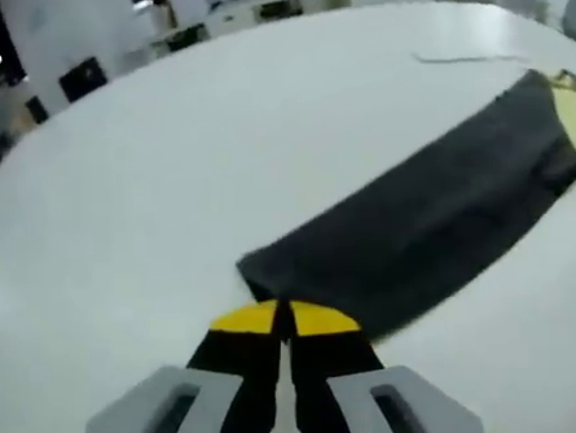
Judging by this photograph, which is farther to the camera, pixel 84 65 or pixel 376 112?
pixel 84 65

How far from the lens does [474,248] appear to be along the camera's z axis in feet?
0.472

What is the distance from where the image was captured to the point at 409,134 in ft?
0.771

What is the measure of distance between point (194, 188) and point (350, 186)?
0.156 meters

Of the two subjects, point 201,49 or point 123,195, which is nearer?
point 123,195

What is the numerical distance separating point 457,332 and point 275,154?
0.722 feet

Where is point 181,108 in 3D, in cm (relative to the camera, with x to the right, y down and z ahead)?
(-18.7, -18.7, 43.1)

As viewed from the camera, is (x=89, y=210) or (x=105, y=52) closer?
(x=89, y=210)

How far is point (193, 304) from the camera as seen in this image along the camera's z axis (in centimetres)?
17.8

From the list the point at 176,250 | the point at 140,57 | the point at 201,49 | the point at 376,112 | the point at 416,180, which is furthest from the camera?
the point at 140,57

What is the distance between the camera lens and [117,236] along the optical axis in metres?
0.249

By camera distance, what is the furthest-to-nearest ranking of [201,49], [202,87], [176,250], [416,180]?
[201,49] → [202,87] → [176,250] → [416,180]

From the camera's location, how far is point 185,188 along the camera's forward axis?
0.274 m

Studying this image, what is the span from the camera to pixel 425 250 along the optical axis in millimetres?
154

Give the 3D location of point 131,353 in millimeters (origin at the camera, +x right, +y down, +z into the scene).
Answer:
(-110, 101, 157)

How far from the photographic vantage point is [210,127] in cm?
34.9

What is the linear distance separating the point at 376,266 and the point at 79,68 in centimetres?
254.2

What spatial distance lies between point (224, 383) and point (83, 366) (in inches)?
7.30

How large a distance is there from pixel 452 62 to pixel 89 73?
8.094 feet

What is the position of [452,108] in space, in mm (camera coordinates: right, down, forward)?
(183, -114, 247)

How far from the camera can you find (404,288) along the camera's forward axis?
0.142 m

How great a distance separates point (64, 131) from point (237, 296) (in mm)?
894

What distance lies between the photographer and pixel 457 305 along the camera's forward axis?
0.431 feet
